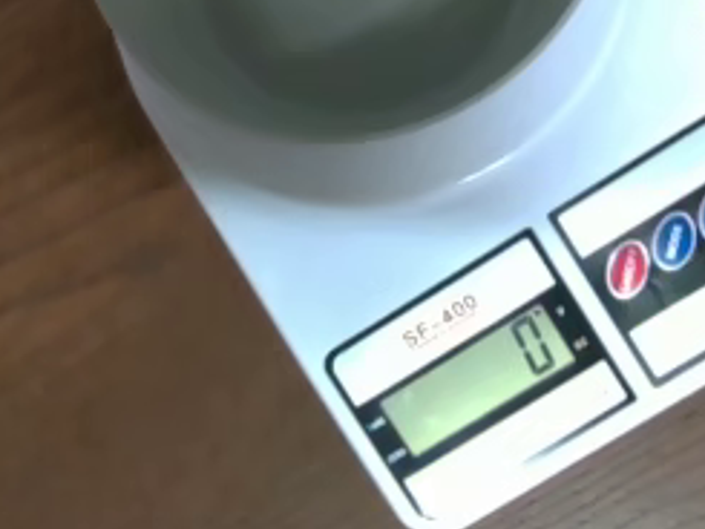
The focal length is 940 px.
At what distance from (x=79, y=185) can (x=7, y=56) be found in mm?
49

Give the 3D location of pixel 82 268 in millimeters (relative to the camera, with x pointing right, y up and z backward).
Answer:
(-85, -1, -290)

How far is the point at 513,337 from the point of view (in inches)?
10.09

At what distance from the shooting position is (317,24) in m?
0.25

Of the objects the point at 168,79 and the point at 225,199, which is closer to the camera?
the point at 168,79

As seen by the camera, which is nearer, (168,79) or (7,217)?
(168,79)

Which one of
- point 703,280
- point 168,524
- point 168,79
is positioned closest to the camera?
point 168,79

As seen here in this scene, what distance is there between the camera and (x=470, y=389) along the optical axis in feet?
0.84

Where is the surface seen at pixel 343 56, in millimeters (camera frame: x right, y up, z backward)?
(-3, 54, -245)

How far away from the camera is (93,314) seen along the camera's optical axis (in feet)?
0.95

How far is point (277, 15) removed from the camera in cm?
24.8

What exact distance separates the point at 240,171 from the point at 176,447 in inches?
3.51

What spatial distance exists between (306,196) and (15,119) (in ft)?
0.35

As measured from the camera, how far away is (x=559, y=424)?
256 mm

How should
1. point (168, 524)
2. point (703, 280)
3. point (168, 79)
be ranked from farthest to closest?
point (168, 524) > point (703, 280) > point (168, 79)

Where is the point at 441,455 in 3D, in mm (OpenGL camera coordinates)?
(24, -53, -258)

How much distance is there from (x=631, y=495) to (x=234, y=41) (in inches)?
6.61

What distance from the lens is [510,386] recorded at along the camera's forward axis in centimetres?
25.7

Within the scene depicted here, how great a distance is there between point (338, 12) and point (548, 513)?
0.499ft

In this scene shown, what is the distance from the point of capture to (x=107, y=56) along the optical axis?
29.4cm

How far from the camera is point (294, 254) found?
26.0 cm

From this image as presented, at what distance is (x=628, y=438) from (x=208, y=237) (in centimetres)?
13.7

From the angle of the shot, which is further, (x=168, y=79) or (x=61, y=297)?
(x=61, y=297)
